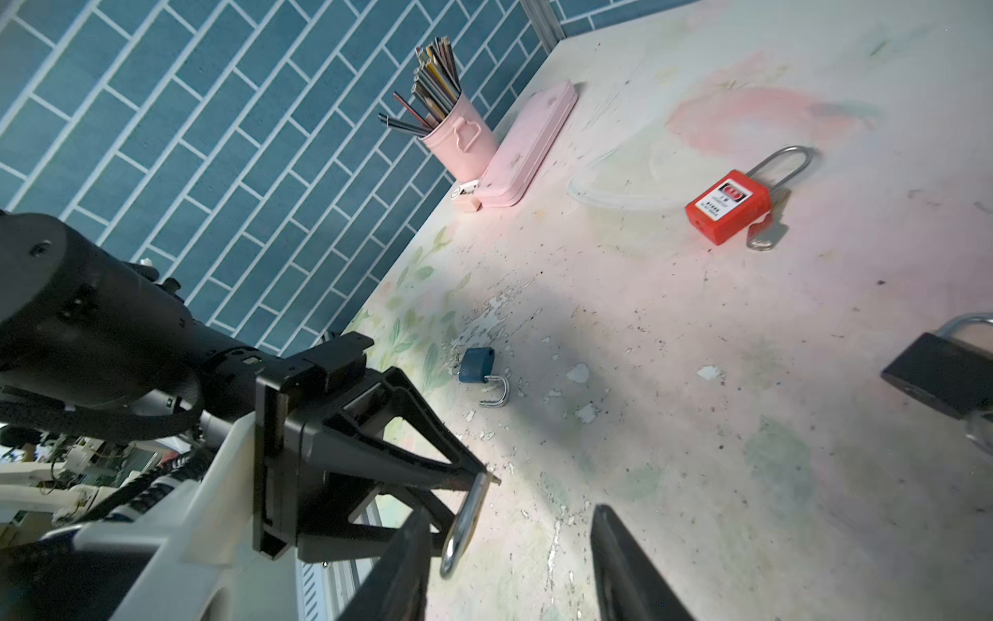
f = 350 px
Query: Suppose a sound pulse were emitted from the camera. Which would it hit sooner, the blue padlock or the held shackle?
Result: the held shackle
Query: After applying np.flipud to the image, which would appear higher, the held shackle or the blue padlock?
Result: the held shackle
